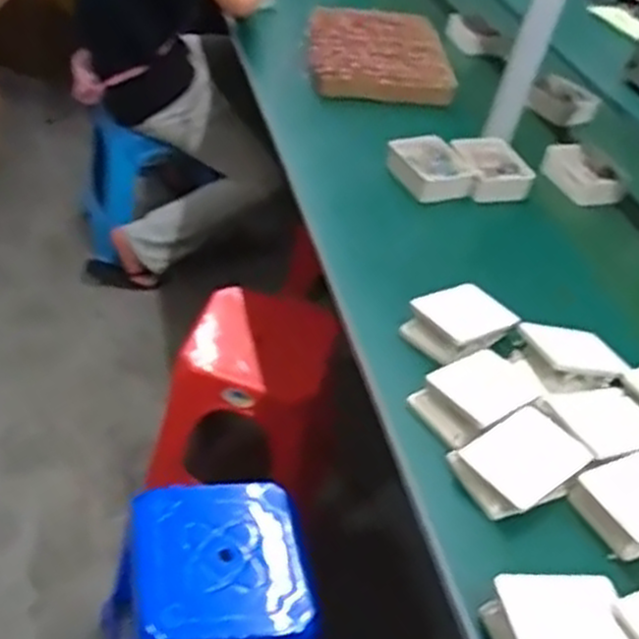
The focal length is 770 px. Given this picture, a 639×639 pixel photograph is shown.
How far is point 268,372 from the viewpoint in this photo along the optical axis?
170.6 cm

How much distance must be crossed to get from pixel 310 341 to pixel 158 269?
2.106ft

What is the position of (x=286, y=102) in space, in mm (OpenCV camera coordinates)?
(-75, -448, 1629)

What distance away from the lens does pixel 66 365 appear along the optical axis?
74.92 inches

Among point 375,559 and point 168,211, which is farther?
point 168,211

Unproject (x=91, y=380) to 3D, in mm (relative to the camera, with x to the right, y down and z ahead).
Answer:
(-576, 155, 1888)

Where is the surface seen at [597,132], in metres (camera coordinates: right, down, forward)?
(0.586, -0.401, 1.778)

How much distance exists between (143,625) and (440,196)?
885 millimetres

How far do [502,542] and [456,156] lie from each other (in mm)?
768

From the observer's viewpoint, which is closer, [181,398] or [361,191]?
[181,398]

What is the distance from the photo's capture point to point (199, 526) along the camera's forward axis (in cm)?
119.6

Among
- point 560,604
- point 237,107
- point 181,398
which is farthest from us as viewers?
point 237,107

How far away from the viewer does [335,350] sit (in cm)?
180.4

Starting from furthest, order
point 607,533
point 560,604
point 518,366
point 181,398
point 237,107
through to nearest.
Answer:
point 237,107
point 181,398
point 518,366
point 607,533
point 560,604

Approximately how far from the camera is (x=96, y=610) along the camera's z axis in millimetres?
1417

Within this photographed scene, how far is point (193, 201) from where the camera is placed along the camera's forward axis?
2.109 metres

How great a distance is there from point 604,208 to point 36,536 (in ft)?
4.015

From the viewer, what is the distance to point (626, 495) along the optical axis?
0.945 metres

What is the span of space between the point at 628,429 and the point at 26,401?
135.0 centimetres

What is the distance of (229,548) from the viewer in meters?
1.179

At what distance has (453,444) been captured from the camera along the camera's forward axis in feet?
3.261

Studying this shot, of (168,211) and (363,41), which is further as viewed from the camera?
(168,211)

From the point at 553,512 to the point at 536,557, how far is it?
6.6cm
